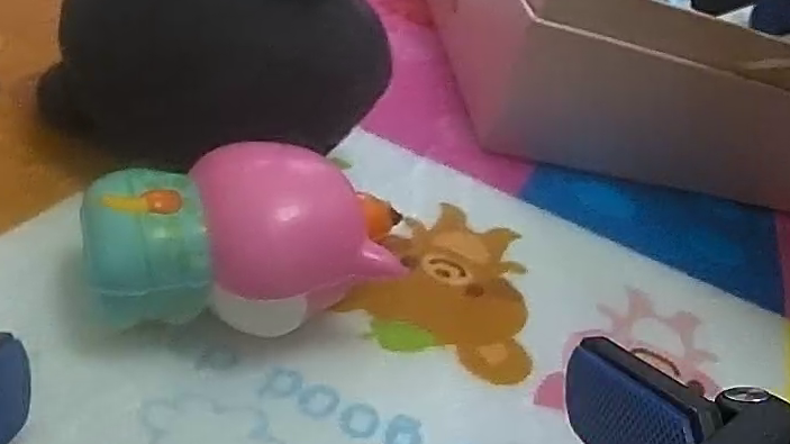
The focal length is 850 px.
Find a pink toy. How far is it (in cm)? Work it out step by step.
Pixel: (264, 237)
Edge pixels: (232, 145), (252, 334)
Size in pixels = √((252 − 232)² + (334 − 145)²) = 190 px
True size ≈ 4.1 cm
Depth = focal length × true size / size in pixels = 850 × 4.1 / 190 = 18.3 cm
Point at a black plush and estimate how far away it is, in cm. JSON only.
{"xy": [201, 39], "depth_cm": 20.0}
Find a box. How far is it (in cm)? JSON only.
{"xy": [570, 70], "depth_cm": 26.4}
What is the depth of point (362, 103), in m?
0.224
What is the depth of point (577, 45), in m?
0.259
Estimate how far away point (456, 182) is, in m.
0.258
